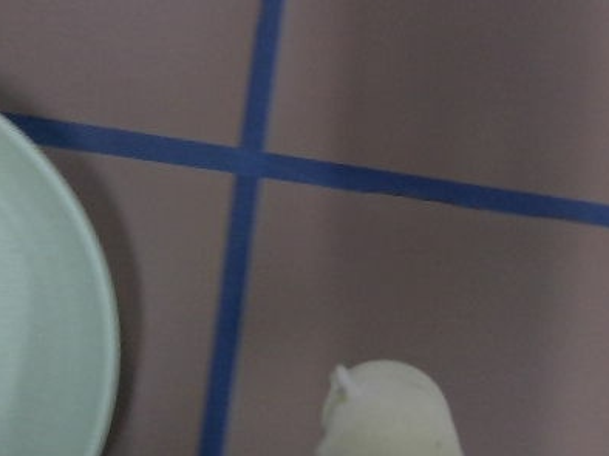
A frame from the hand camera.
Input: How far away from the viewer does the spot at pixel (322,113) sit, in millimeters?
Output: ~281mm
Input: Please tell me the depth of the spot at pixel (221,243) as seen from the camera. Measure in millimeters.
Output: ~272mm
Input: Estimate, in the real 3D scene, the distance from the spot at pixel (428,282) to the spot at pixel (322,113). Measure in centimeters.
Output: ~8.0cm
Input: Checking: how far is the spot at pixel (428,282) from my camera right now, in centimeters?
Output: ~28.8cm
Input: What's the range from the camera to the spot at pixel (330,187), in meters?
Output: ~0.281m
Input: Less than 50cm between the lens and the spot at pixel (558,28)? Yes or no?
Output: yes
